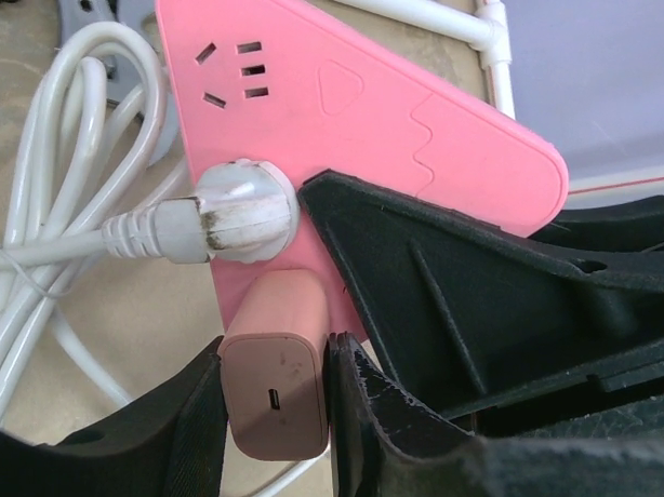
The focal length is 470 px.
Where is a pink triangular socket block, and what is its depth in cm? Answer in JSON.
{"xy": [296, 96], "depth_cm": 13.5}
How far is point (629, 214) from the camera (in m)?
0.157
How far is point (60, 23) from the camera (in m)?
0.232
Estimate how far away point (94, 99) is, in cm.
14.8
